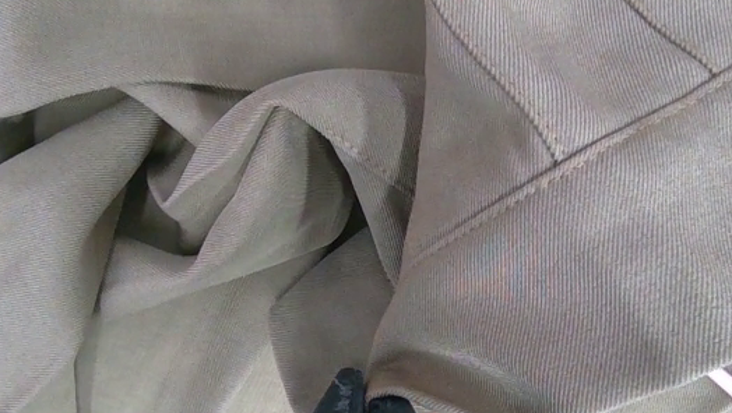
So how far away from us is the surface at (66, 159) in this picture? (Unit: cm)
~16 centimetres
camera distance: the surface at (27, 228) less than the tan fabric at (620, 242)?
nope
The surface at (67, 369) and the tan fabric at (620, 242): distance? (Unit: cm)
~17 centimetres
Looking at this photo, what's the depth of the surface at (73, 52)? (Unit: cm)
~15 centimetres
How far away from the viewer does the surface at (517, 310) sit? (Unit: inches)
~5 inches
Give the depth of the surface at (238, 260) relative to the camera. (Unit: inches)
~6 inches
